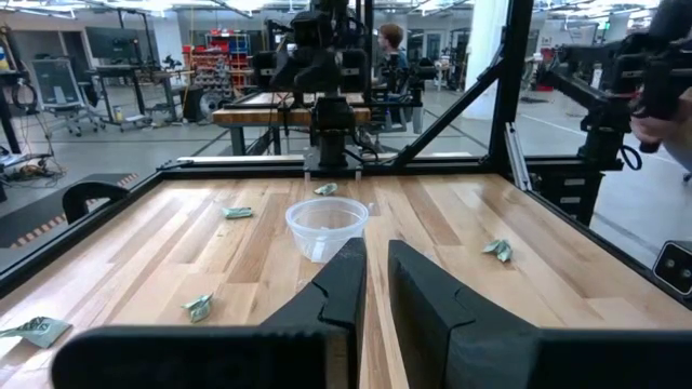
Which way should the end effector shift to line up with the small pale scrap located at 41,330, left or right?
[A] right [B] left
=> B
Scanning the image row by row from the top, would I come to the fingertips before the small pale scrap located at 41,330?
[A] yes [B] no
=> A
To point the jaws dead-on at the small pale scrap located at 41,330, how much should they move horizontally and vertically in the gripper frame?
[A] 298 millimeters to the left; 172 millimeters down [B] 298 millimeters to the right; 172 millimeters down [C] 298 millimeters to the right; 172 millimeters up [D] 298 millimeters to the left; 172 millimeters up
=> A
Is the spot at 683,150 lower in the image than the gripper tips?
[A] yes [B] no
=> B
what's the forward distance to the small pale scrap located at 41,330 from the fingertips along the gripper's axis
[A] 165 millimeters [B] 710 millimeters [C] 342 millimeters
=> A
